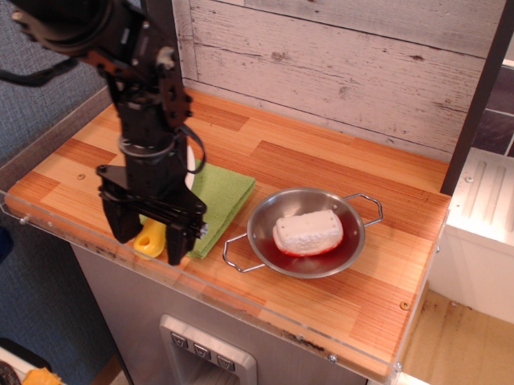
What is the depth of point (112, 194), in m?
0.394
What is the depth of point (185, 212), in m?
0.379
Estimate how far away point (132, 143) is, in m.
0.348
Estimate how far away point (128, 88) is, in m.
0.349
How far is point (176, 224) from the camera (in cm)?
37.4
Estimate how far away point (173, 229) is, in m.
0.376
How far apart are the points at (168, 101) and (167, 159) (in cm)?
5.6
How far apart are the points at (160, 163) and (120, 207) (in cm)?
6.7
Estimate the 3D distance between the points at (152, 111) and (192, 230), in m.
0.102
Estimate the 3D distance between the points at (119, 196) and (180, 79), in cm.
12.1
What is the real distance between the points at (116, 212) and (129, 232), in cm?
3.5
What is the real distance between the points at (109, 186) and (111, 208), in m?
0.018
